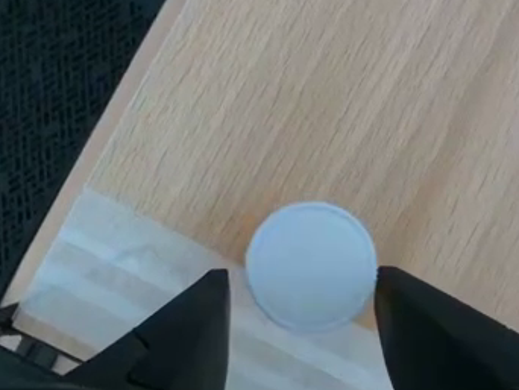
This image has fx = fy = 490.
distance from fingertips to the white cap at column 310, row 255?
0.7 in
